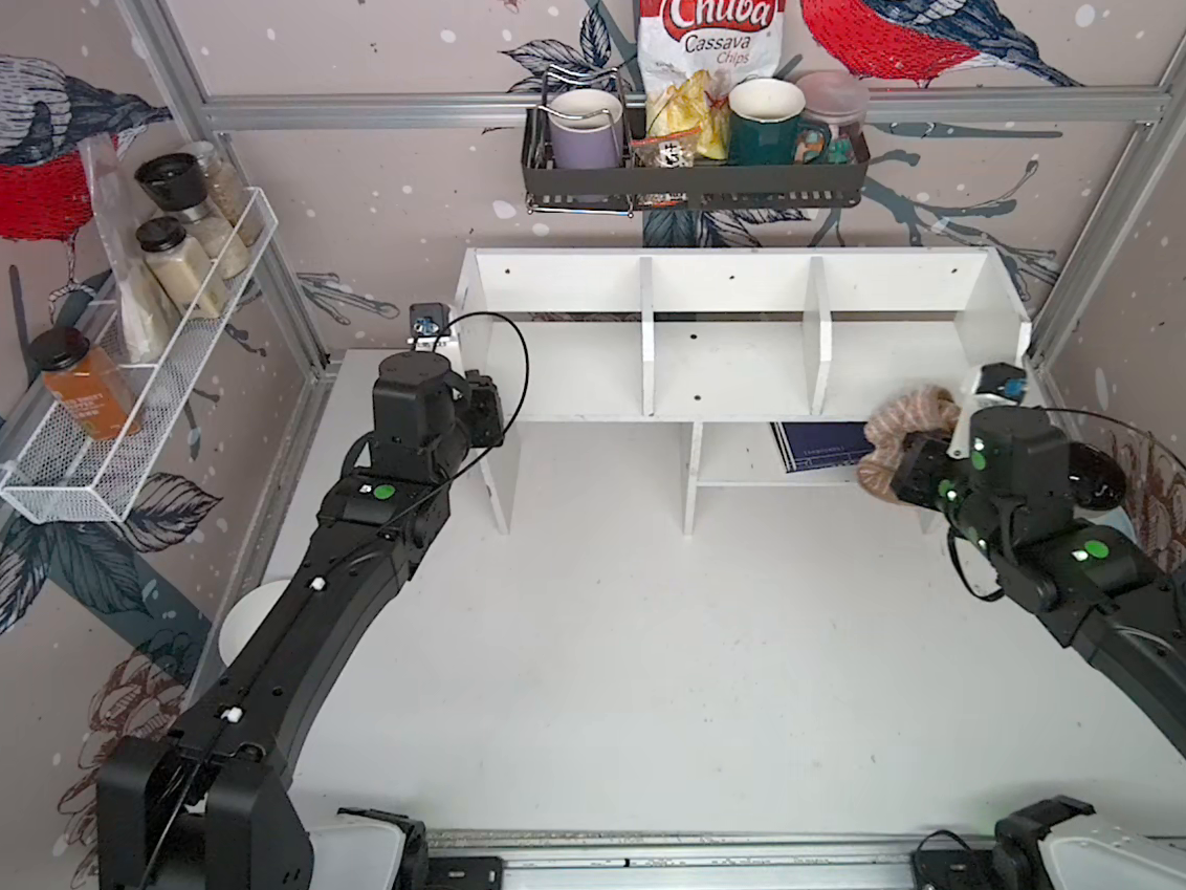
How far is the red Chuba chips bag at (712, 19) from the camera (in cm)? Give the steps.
True size ≈ 16.7 cm
Edge pixels: (638, 19), (786, 19)
Apparent size = 786 - 638 = 148 px
Focal length ≈ 760 px
Distance from the camera = focal length × true size / apparent size = 760 × 16.7 / 148 = 85.8 cm
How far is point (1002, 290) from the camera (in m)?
0.80
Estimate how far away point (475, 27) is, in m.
0.90
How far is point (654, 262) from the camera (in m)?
0.84
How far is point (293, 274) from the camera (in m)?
1.15
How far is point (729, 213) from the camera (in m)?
1.13
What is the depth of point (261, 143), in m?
1.00
